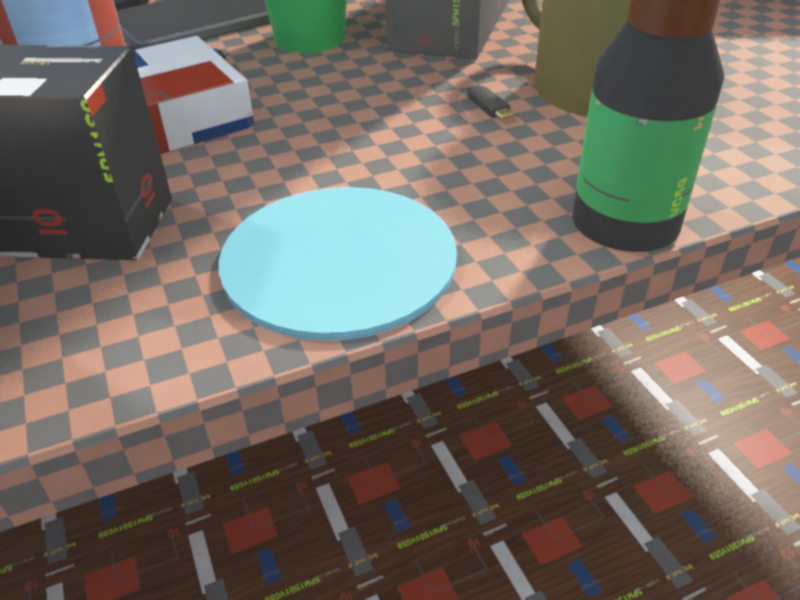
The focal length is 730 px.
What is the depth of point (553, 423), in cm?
102.0
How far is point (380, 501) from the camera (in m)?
0.93
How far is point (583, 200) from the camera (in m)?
0.30
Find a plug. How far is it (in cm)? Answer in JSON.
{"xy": [489, 102], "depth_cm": 39.6}
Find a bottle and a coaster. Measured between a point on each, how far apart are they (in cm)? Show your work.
Bottle: at (648, 125), depth: about 26.6 cm
Coaster: at (338, 263), depth: about 29.5 cm
Offset in the image plane: about 12.5 cm
Depth offset = 29.5 - 26.6 = 2.9 cm
Distance = sqrt(offset in the image plane^2 + depth offset^2) = sqrt(12.5^2 + 2.9^2) = 12.8 cm
